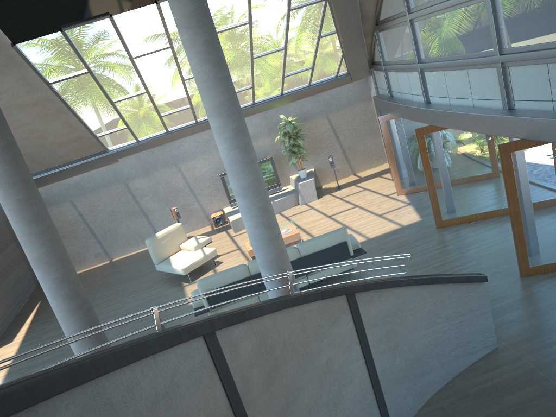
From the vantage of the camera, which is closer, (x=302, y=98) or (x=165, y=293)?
(x=165, y=293)

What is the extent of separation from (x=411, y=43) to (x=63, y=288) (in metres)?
7.15

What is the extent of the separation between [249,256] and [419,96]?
15.7 ft

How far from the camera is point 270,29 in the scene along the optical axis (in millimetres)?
9458

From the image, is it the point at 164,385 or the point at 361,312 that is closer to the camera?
the point at 164,385

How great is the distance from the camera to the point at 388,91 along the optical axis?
1137 cm

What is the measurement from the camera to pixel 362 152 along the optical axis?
47.5ft

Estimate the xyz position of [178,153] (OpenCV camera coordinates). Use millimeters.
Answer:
(-2781, -1538, 13441)

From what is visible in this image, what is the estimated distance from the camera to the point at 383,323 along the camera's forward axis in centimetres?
464

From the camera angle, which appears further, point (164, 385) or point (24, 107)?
point (24, 107)

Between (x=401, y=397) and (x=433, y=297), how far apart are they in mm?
1067

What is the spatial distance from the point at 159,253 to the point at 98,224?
353cm

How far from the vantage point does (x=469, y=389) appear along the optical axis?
515 cm

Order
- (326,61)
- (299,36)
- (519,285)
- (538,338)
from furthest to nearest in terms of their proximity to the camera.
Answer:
(326,61), (299,36), (519,285), (538,338)

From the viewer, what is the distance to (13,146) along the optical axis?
16.1ft

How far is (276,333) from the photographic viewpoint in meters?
3.40

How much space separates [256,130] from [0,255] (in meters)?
7.38

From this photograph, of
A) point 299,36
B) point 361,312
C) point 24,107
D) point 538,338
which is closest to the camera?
point 361,312

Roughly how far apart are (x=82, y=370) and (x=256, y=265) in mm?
6253

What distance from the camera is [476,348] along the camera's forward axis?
18.0ft

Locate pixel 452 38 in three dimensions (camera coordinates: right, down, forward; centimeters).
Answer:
(271, -264, 750)

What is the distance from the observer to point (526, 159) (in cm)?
629

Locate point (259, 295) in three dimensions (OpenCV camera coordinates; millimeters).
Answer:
(-303, 1450, 8012)
